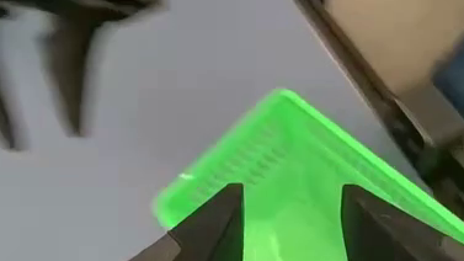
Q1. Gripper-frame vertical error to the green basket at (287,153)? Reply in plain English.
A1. For the arm to point straight at the green basket at (287,153), its up/down shift in the gripper frame is 0.056 m down.

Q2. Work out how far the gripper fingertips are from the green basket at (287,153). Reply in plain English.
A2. The Euclidean distance from the gripper fingertips to the green basket at (287,153) is 0.184 m.

